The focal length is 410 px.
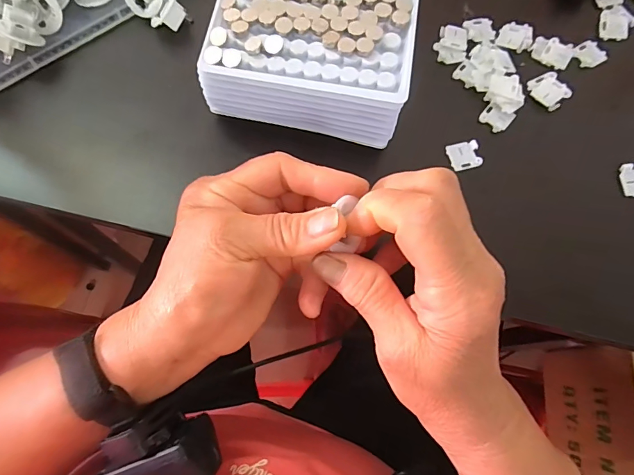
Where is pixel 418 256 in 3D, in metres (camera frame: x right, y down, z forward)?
(0.042, 0.009, 0.178)

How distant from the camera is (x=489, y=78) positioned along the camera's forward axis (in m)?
0.324

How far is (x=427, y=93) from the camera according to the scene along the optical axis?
1.063ft

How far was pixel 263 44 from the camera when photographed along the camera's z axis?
0.260m

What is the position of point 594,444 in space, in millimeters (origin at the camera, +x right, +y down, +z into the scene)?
(301, 228, 470)

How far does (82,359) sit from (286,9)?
0.805 ft

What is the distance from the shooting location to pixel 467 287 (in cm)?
17.5

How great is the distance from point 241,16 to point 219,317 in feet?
0.637

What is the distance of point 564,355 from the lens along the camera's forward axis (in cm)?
53.5

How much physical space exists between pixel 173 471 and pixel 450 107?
30.3 centimetres

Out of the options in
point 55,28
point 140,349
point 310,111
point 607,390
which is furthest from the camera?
point 607,390

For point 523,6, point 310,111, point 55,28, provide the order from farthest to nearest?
point 523,6 → point 55,28 → point 310,111

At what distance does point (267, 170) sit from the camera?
0.218 m

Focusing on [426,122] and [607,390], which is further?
[607,390]

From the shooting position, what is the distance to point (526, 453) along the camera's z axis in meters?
0.213

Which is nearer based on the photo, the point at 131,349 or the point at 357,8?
the point at 131,349

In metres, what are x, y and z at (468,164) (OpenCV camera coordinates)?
(0.105, -0.051, 0.304)

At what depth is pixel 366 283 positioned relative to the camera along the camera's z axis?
20.5 cm

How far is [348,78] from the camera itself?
10.35 inches

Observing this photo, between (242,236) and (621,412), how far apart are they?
1.503 feet

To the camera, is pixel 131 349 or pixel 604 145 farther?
pixel 604 145

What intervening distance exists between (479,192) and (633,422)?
31.0 cm

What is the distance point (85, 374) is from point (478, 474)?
212 millimetres
